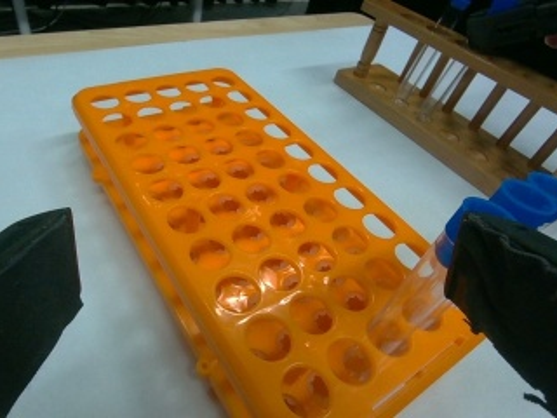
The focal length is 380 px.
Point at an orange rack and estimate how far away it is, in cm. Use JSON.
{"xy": [279, 253], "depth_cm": 17.4}
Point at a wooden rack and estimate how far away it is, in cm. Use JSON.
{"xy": [476, 152], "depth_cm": 33.1}
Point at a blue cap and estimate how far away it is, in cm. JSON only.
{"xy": [519, 195], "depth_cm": 12.1}
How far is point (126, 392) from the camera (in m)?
0.17
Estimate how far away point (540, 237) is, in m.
0.07
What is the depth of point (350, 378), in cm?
14.0
